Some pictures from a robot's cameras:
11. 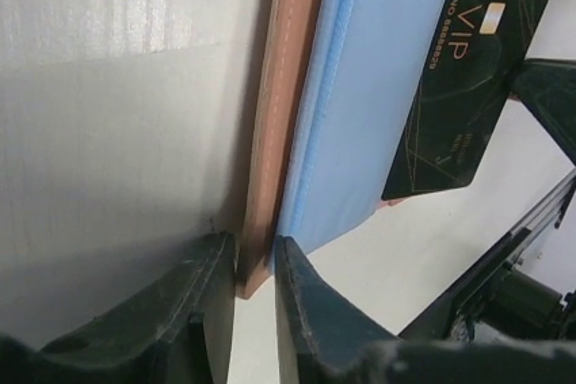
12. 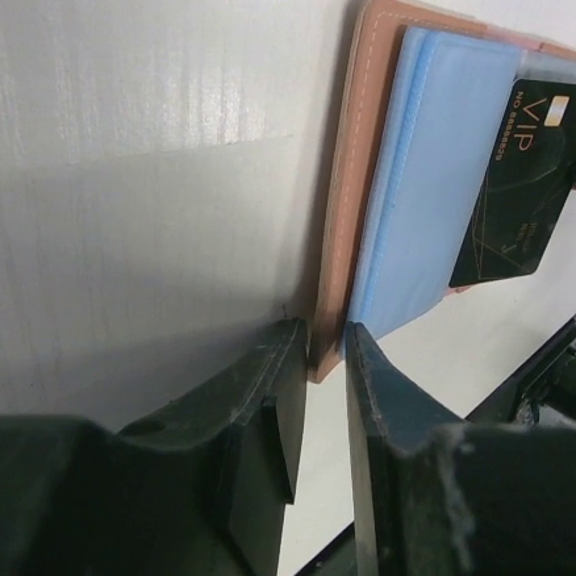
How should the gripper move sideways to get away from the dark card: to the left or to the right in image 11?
Left
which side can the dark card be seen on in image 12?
Right
